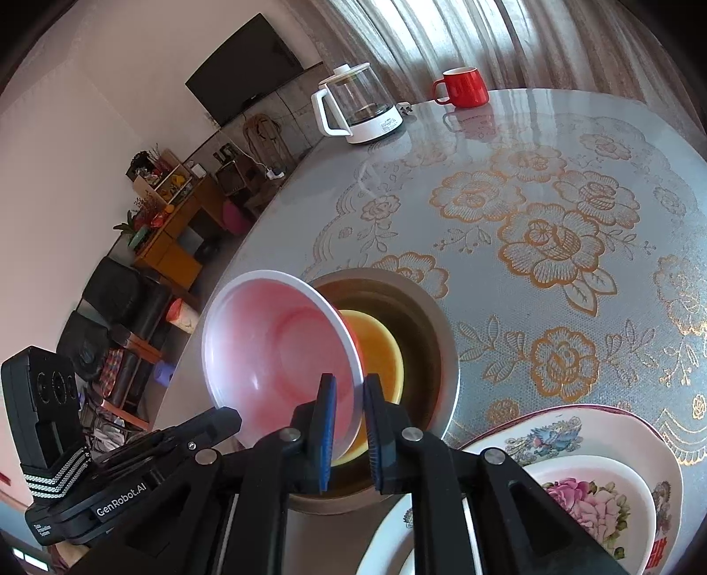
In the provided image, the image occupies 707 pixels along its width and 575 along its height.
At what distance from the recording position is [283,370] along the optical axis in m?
0.18

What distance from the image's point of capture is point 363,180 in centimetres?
40.7

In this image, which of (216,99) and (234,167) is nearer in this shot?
(216,99)

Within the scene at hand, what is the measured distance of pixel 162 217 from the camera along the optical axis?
83.90 inches

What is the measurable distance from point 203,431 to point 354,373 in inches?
4.15

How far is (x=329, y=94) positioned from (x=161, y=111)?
2.71 m

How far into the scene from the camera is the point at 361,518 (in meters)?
0.15

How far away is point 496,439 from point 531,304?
11.8cm

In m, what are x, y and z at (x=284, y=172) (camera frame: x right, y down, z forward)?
(-0.510, -1.116, 1.986)

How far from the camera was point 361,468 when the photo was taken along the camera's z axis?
0.14 meters

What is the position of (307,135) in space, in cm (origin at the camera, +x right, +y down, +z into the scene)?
(-31.1, -135.6, 179.7)

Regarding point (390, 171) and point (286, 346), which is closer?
point (286, 346)

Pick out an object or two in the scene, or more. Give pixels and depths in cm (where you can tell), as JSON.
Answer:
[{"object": "glossy yellow bowl", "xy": [380, 354], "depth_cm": 17.3}, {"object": "clear glass kettle", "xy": [360, 106]}, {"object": "red mug", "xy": [464, 86]}]

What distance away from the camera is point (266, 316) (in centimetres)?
17.6

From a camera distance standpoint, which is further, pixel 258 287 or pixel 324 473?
pixel 258 287

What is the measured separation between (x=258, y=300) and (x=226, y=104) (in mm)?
2395

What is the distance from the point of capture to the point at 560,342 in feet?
0.49

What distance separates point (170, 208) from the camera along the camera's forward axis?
85.94 inches
